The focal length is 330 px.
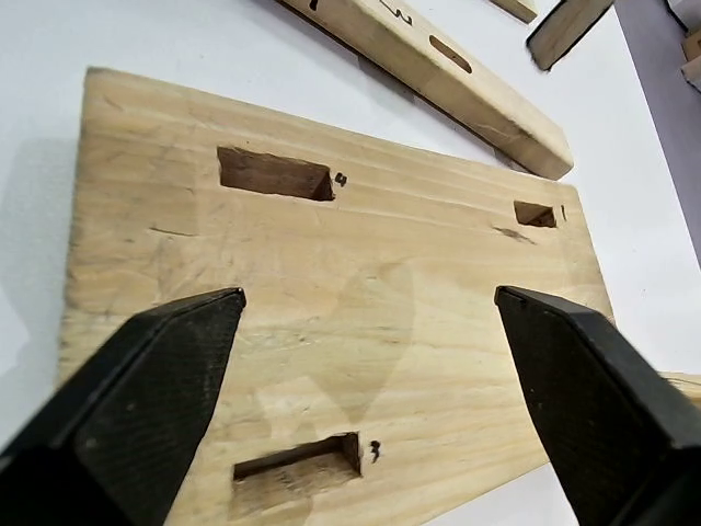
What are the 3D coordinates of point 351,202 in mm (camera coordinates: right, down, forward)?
(-4, -29, 126)

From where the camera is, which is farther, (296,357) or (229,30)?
(229,30)

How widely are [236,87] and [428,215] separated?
0.097 m

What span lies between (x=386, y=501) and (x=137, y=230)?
0.107 meters

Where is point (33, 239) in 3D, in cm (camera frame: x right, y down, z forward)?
(-9.4, -1.1, 9.4)

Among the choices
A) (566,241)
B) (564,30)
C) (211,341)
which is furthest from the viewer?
(564,30)

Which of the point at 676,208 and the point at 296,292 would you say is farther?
the point at 676,208

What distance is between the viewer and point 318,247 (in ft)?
0.378

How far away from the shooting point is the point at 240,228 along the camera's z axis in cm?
10.5

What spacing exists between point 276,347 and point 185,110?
81 millimetres

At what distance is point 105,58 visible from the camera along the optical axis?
117 mm

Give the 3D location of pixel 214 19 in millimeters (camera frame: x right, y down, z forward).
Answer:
(-64, -113, 144)

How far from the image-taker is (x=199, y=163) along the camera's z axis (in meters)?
0.104

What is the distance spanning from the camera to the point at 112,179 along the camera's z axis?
9.3 cm

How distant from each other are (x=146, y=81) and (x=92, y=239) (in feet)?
0.175

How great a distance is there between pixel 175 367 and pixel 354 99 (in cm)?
15.5

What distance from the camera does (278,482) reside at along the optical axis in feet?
0.311

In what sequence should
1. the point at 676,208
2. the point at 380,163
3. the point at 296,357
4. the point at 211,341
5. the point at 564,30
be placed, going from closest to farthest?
the point at 211,341
the point at 296,357
the point at 380,163
the point at 564,30
the point at 676,208

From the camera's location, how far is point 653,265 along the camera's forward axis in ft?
0.969

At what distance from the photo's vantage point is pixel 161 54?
0.420 feet

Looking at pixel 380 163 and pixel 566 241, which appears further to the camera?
pixel 566 241

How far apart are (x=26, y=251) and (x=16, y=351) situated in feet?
0.091

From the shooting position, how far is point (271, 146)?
0.117 m
